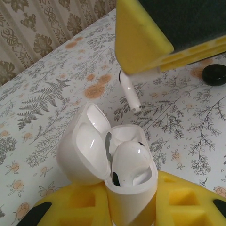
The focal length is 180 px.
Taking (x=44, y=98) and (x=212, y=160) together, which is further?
(x=44, y=98)

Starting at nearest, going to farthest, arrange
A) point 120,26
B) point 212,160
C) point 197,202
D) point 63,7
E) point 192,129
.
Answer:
point 197,202, point 120,26, point 212,160, point 192,129, point 63,7

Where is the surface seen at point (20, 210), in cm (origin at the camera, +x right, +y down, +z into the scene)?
(-12.5, 13.1, 25.7)

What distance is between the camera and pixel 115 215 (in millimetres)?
70

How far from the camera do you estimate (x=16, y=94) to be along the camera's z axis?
464 millimetres

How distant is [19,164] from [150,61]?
30.7 cm

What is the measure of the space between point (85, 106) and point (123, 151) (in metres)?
0.038

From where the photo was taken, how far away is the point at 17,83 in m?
0.502

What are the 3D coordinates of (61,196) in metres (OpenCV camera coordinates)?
(-0.019, 0.030, 0.068)

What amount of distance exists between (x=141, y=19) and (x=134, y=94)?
4.0cm

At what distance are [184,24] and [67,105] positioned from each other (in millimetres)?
345

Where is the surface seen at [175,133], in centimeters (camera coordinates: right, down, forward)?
(9.5, 3.1, 27.3)

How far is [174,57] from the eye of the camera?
7.6 cm

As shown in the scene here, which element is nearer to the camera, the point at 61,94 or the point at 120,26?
the point at 120,26

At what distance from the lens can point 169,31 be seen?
64 millimetres

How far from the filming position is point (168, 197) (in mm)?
63

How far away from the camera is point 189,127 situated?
27.4cm

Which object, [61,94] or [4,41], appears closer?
[61,94]

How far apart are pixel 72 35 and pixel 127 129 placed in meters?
0.631

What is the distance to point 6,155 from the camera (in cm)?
33.4

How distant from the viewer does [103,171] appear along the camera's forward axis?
2.65 inches

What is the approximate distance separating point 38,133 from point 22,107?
0.105 meters

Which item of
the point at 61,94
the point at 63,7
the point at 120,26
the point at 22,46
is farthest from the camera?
the point at 63,7
